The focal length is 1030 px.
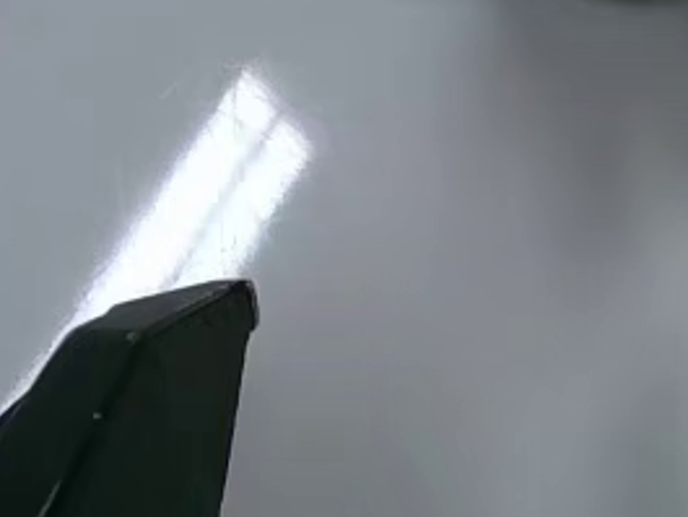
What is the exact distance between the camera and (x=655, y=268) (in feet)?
0.74

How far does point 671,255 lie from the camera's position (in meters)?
0.23

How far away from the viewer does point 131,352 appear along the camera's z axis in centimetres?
7.9

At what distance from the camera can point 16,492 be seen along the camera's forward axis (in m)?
0.07

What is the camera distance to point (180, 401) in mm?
85
